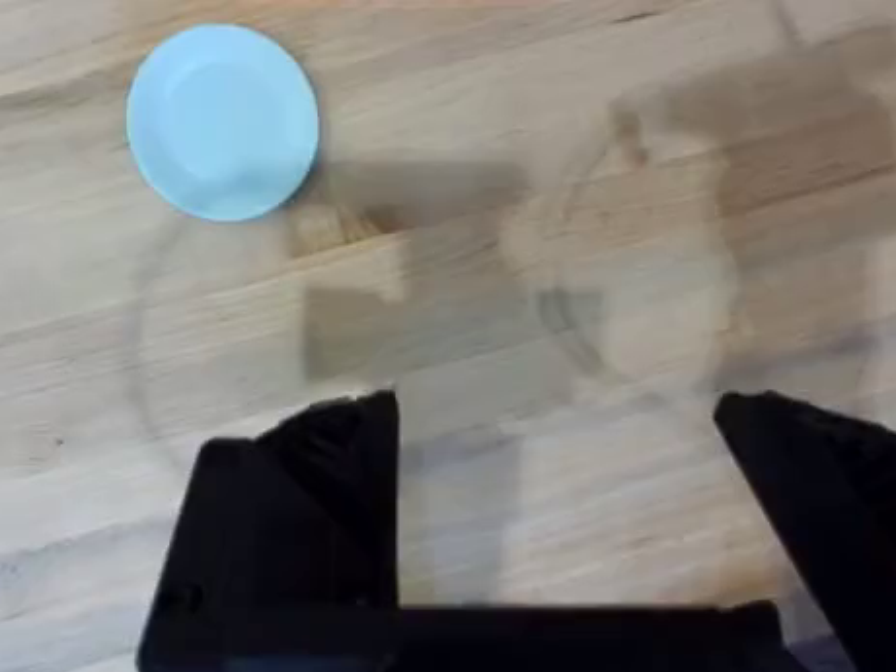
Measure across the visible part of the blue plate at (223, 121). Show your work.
Actual span ≈ 11.6 cm
Edges: (125, 122), (318, 122)
Span in pixels = 318 - 125 = 193 px
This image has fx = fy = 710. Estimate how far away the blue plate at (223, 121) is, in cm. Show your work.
Distance from the camera = focal length * actual span / span in pixels = 710 * 11.6 / 193 = 42.7 cm
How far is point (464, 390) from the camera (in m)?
0.47
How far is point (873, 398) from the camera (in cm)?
49.1
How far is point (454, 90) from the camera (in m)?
0.44
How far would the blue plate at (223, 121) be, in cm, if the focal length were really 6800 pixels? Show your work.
Distance from the camera = focal length * actual span / span in pixels = 6800 * 11.6 / 193 = 408.7 cm
